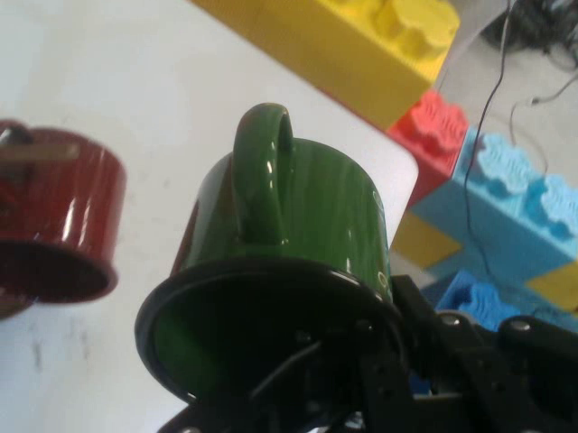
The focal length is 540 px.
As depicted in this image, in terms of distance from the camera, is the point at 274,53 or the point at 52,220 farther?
the point at 274,53

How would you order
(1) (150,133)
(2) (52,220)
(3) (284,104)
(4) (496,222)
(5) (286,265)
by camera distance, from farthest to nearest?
(4) (496,222) > (3) (284,104) > (1) (150,133) > (2) (52,220) > (5) (286,265)

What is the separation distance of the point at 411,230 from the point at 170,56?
74.3 centimetres

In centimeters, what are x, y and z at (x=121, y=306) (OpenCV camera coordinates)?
(-13.4, 7.3, 43.9)

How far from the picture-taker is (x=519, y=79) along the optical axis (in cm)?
214.3

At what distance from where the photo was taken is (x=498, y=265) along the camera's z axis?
1142 mm

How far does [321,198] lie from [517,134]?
6.629 ft

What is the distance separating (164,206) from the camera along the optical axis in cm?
49.4

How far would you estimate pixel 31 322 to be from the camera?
0.408m

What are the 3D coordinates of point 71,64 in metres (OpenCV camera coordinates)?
(-0.205, -0.143, 0.520)

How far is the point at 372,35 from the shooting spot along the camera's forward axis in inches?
36.16

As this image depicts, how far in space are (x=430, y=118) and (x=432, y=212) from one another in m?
0.188

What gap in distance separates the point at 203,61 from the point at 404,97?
1.620 ft

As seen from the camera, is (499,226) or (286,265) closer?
(286,265)

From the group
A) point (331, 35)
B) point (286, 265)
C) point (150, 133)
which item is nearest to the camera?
point (286, 265)

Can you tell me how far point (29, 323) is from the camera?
40.7 cm

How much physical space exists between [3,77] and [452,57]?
0.875 meters

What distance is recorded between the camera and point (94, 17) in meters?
0.553

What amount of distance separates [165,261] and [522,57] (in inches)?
84.63

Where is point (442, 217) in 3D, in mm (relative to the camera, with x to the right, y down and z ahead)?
(311, 4, 1111)

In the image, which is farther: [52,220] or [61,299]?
[61,299]

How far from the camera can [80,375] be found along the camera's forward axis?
40.6 centimetres

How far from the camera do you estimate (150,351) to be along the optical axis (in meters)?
0.162
